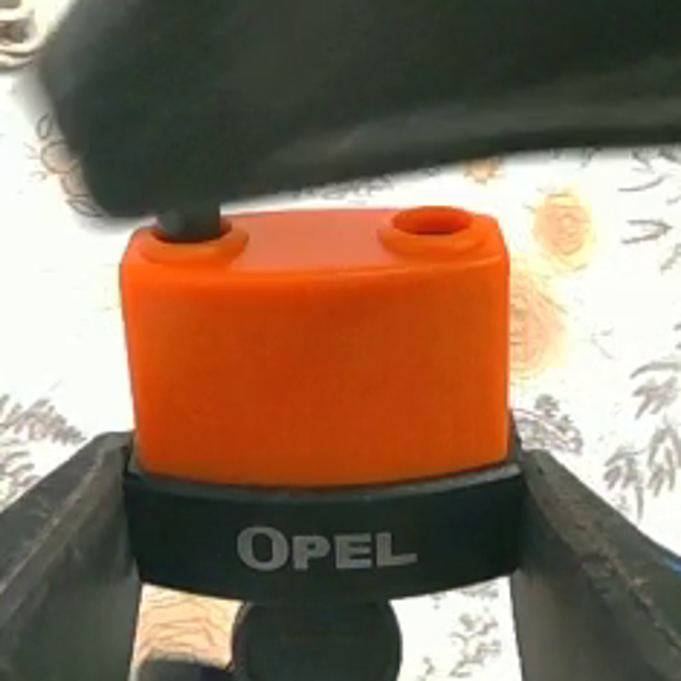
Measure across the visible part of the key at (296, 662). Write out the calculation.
Actual size ≈ 2.1 cm
Edges: (233, 662), (401, 662)
Apparent size = 401 − 233 = 168 px
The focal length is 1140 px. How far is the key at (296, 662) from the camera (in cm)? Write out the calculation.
Distance from the camera = focal length × actual size / apparent size = 1140 × 2.1 / 168 = 14.2 cm
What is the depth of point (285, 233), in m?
0.12
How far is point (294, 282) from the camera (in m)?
0.12
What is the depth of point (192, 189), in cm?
6.9
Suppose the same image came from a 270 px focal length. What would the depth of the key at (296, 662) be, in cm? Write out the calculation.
Distance from the camera = focal length × actual size / apparent size = 270 × 2.1 / 168 = 3.4 cm
